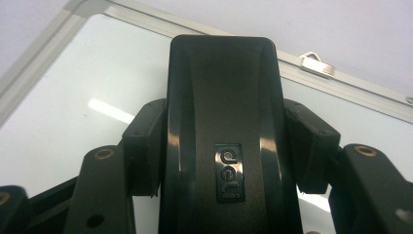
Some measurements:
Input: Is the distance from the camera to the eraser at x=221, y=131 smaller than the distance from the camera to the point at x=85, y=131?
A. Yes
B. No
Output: A. Yes
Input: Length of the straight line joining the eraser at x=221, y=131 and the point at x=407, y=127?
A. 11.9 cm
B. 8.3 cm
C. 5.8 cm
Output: A. 11.9 cm
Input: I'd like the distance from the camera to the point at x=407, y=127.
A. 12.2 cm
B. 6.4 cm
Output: A. 12.2 cm
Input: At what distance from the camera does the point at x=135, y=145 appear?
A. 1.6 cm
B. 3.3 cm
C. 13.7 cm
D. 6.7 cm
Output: D. 6.7 cm
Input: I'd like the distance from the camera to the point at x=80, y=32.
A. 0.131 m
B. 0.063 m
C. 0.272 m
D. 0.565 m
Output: A. 0.131 m
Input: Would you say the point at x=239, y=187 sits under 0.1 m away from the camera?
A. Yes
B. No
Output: A. Yes
